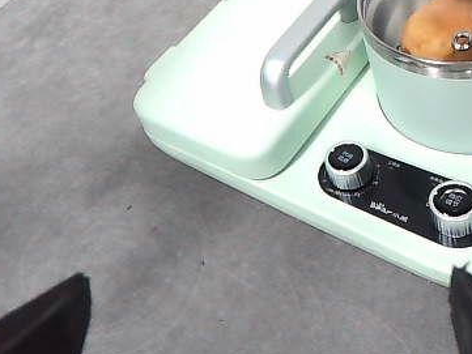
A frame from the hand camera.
Input: How much left-right adjustment before the fingers are lined up with the tan-orange potato at x=464, y=21 in cm? No need to be exact. Positive means left.
Output: -13
Input: how far is the tan-orange potato at x=464, y=21 in front of gripper along the direction its pointing
[cm] No need to be exact.
Output: 30
